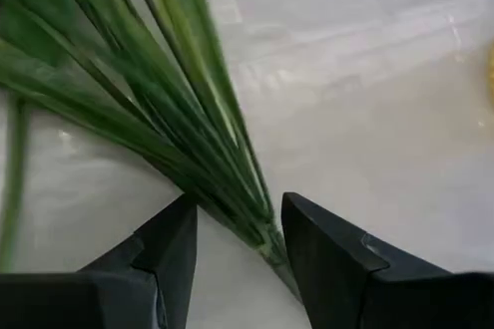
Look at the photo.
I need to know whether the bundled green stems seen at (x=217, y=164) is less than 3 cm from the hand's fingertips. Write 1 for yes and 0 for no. 1
